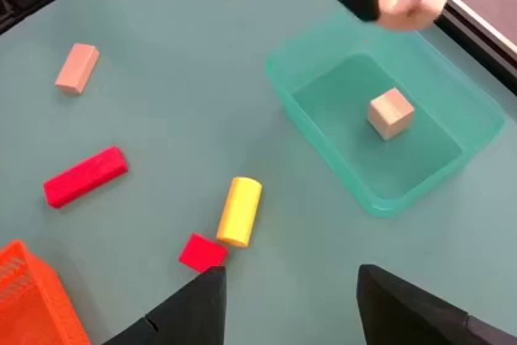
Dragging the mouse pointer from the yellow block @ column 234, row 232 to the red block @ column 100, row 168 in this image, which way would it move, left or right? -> left
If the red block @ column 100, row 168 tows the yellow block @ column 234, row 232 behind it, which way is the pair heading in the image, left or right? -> left
